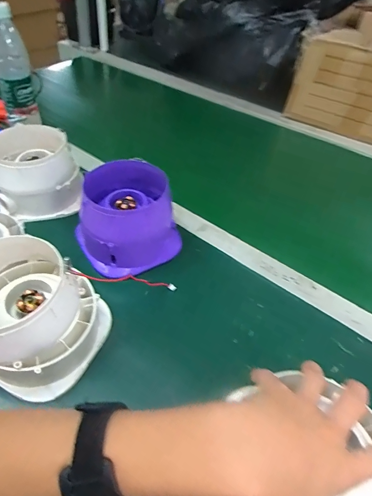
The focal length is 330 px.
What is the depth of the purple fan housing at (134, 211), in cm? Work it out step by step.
Opposite edges: (126, 159), (126, 276)
Actual size ≈ 16.3 cm
Size in pixels = 276 - 159 = 117 px
Depth = focal length × actual size / size in pixels = 330 × 16.3 / 117 = 46.0 cm
